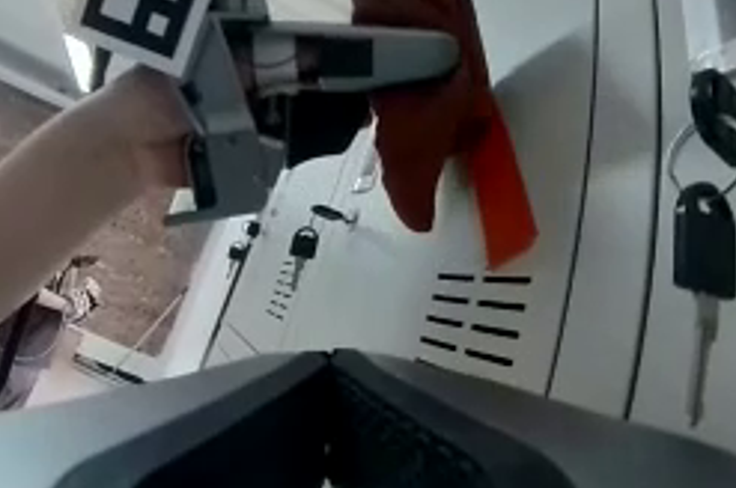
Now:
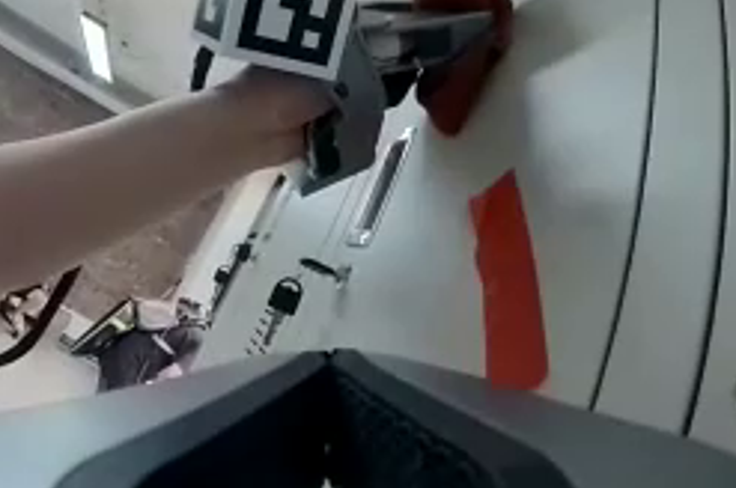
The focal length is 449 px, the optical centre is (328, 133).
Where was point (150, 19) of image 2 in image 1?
hidden
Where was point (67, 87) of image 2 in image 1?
[54, 107]
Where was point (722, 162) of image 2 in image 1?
[654, 50]
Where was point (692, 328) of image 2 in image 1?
[644, 178]
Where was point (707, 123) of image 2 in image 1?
[640, 24]
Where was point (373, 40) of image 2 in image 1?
moved
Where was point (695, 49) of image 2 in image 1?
out of view
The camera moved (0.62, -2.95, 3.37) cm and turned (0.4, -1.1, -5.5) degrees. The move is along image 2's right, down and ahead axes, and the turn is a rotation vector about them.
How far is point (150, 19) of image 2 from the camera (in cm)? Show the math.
Same point in image 1: hidden, so can't triangulate
Depth by eye ≈ 339.3 cm
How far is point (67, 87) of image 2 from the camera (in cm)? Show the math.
Same point in image 1: (54, 107)
Lens distortion: too large to triangulate
Depth by eye ≈ 485.7 cm
